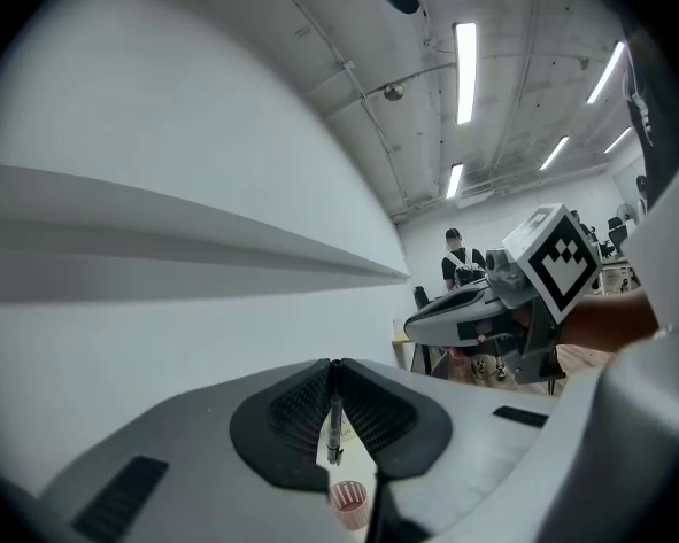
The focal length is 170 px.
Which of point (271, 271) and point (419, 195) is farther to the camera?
point (419, 195)

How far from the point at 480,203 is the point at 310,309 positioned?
5772 millimetres

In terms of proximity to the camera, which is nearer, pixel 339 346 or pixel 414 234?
pixel 339 346

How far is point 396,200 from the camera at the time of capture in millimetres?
3881

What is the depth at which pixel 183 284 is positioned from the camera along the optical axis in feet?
1.095

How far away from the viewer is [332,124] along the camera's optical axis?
1760 millimetres

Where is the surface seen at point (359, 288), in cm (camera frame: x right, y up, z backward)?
(15.5, -13.6, -135.6)

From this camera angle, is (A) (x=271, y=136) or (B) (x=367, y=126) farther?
(B) (x=367, y=126)

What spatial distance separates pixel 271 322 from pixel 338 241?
45.4cm

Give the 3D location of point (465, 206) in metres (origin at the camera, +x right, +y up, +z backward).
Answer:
(3.611, 1.886, -4.179)

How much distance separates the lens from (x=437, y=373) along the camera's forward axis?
1.004 metres

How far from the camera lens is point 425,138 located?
2.312 metres

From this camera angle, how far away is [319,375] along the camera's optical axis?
3.51 inches

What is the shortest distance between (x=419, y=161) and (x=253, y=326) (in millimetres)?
3774

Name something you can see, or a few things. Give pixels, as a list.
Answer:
- slim grey pen [333,427]
- ribbed pink pen holder [348,503]

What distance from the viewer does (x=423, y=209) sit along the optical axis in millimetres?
4614

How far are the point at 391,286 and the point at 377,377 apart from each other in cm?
257.4

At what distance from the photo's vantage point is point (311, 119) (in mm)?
1134
